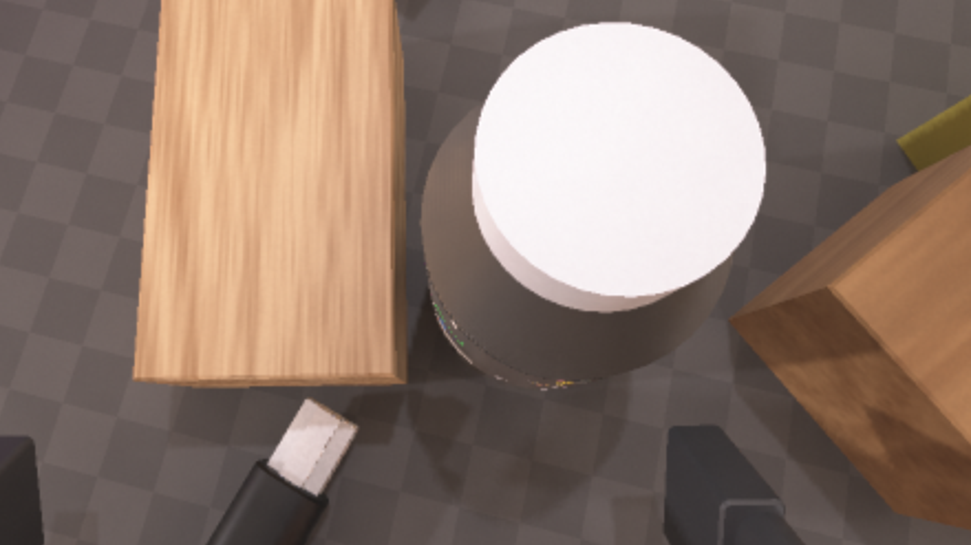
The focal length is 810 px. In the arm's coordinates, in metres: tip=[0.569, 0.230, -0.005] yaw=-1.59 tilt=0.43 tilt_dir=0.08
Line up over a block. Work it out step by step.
Block: at (276, 190)
Spot straight below the gripper: (376, 468)
Gap right in the image ≈ -0.014 m
Gap up in the image ≈ 0.050 m
Image right, in the arm's axes = (cos(yaw), sin(yaw)) = (cos(-1.59), sin(-1.59)) = (-0.019, -1.000)
Image up, in the arm's axes = (-sin(yaw), cos(yaw)) = (1.000, -0.019)
Move = gap right · image right + gap up · image up = -0.014 · (-0.019, -1.000) + 0.050 · (1.000, -0.019) = (0.050, 0.013) m
New position = tip + move = (0.569, 0.230) + (0.050, 0.013) = (0.619, 0.243) m
Length of the move = √(0.050² + 0.013²) = 0.052 m
Lined up already (within 0.02 m)? 0.052 ≥ 0.02, so no
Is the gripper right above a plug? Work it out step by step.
Plug: at (265, 521)
Spot straight below the gripper: (376, 468)
Gap right in the image ≈ -0.020 m
Gap up in the image ≈ -0.008 m
Image right, in the arm's axes = (cos(yaw), sin(yaw)) = (cos(-1.59), sin(-1.59)) = (-0.019, -1.000)
Image up, in the arm's axes = (-sin(yaw), cos(yaw)) = (1.000, -0.019)
Move = gap right · image right + gap up · image up = -0.020 · (-0.019, -1.000) + (-0.008) · (1.000, -0.019) = (-0.008, 0.020) m
New position = tip + move = (0.569, 0.230) + (-0.008, 0.020) = (0.561, 0.250) m
Length of the move = √((-0.008)² + 0.020²) = 0.022 m
Lined up (within 0.02 m)? 0.022 ≥ 0.02, so no
